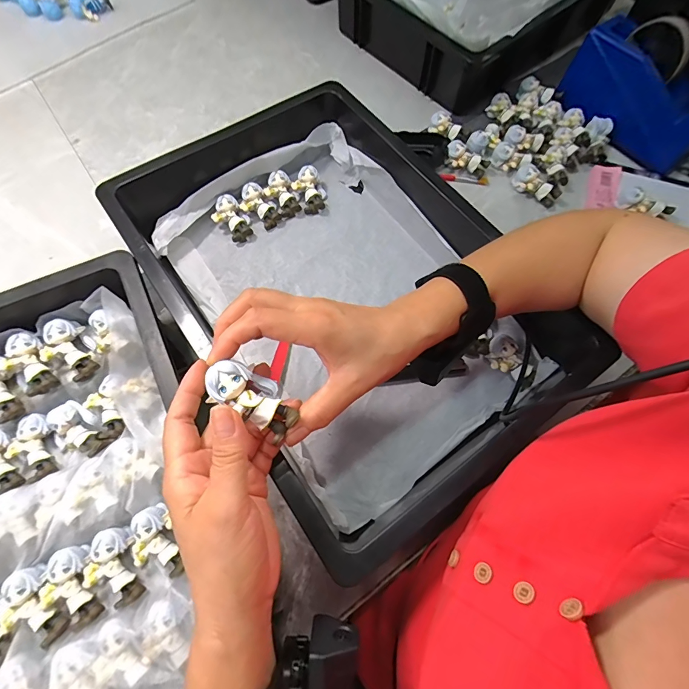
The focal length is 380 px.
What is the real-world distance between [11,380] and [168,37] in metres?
0.56

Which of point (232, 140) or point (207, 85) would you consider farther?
point (207, 85)

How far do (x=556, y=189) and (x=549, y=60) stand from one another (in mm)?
187

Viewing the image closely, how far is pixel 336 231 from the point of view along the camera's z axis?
1.565 ft

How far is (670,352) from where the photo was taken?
232 millimetres

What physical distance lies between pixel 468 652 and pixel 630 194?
0.50m

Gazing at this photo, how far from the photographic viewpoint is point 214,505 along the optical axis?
19.0 centimetres

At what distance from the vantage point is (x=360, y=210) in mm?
487

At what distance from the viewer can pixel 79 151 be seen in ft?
1.67

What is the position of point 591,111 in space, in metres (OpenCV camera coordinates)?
(0.300, -0.283, 0.456)

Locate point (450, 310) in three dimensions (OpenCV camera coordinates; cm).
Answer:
(7.9, -2.5, 28.0)

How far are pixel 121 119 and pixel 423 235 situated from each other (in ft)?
1.51

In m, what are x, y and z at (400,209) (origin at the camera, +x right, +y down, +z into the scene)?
(0.068, -0.165, 0.459)

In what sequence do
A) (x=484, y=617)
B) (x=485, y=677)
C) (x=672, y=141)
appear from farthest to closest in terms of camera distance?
1. (x=672, y=141)
2. (x=484, y=617)
3. (x=485, y=677)

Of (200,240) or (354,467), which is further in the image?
(200,240)

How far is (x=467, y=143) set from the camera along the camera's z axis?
1.605 feet

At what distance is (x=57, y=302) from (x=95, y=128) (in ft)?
1.06

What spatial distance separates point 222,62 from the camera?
0.57 metres

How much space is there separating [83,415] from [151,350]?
0.11m

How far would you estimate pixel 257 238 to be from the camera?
46.8 cm

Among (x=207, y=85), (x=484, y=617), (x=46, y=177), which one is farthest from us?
(x=207, y=85)

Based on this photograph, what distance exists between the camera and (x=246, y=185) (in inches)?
18.26

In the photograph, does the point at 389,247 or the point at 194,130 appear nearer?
the point at 389,247
